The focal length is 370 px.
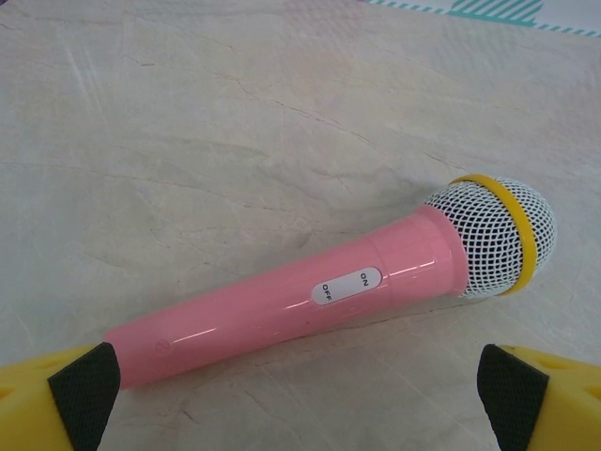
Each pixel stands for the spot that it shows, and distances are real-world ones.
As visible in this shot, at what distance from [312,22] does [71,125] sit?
0.706ft

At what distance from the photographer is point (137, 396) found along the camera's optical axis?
0.433 ft

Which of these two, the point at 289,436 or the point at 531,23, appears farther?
the point at 531,23

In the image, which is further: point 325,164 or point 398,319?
point 325,164

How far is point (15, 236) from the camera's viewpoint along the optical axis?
0.167 meters

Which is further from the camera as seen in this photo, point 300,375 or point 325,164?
point 325,164

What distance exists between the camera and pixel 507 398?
81 mm

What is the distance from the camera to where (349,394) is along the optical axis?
5.48 inches

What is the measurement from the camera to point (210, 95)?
0.796 feet

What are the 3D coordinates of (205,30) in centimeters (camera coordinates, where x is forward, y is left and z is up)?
(29.4, 7.2, 15.7)

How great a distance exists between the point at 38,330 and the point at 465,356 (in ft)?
0.565

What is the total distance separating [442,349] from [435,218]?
56 millimetres

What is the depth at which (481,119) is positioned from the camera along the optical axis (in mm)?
254

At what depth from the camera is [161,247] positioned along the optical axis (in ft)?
0.559

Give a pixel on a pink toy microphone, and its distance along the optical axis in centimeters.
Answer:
(310,301), 13.1 centimeters

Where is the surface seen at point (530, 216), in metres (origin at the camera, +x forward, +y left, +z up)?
(0.136, -0.087, 0.004)

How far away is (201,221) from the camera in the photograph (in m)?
0.181

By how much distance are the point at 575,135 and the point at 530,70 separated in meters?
0.082
